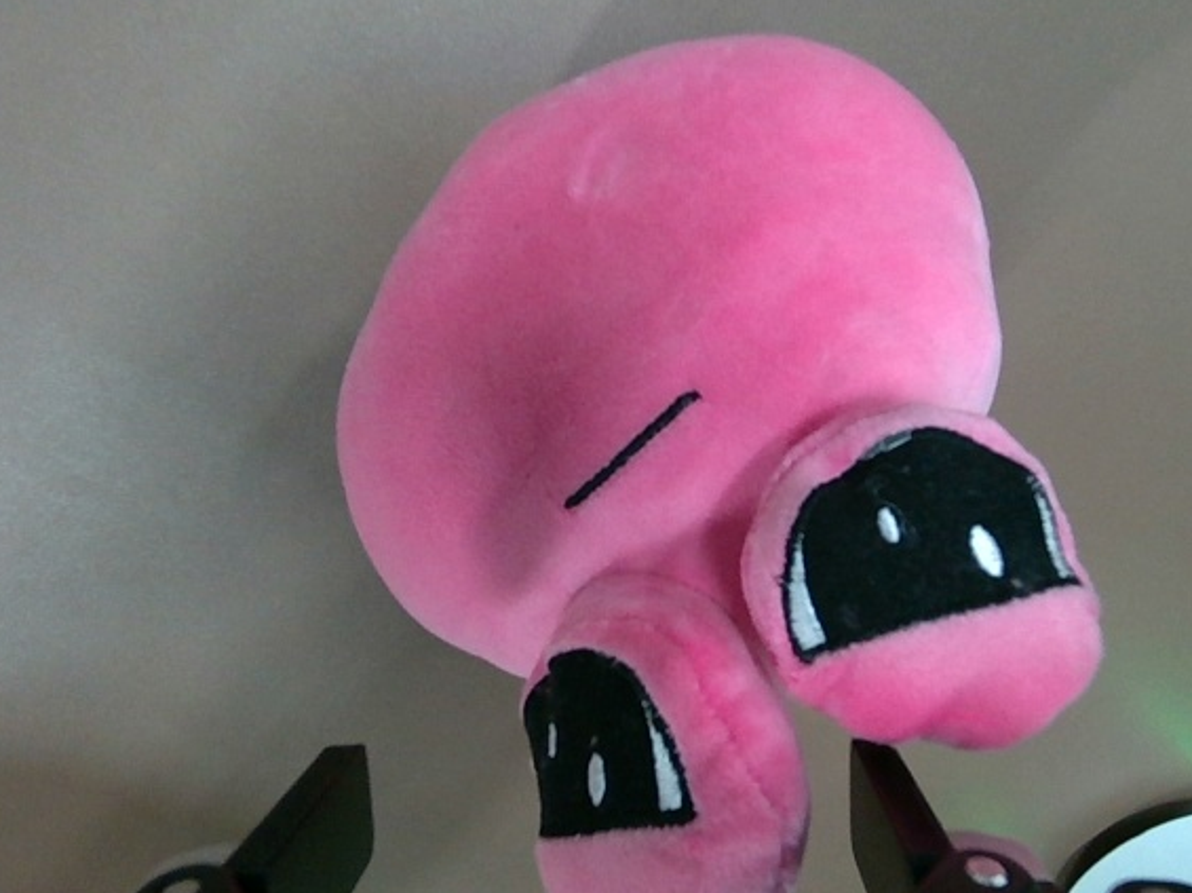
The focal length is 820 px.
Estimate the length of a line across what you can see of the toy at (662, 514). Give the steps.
Physical span: about 14.6 cm
Endpoints: (438, 633), (998, 338)
Apparent span = sqrt((998 - 438)^2 + (633 - 338)^2) = 633 px
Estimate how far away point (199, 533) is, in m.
0.30
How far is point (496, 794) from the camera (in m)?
0.39
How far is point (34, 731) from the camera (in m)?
0.33
